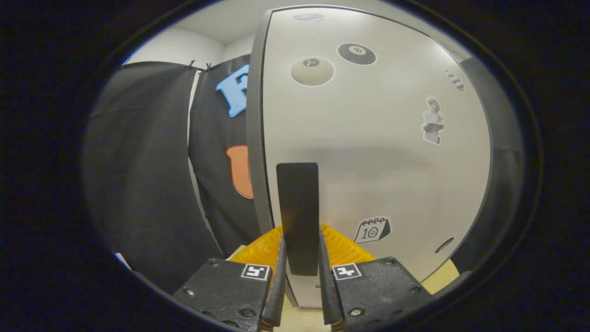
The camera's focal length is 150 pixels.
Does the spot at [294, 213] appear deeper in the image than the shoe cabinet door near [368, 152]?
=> No
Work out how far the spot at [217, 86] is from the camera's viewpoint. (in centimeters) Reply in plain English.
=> About 71.4 centimeters from the camera.
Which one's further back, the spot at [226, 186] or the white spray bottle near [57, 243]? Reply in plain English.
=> This image doesn't seem to have a white spray bottle in it.
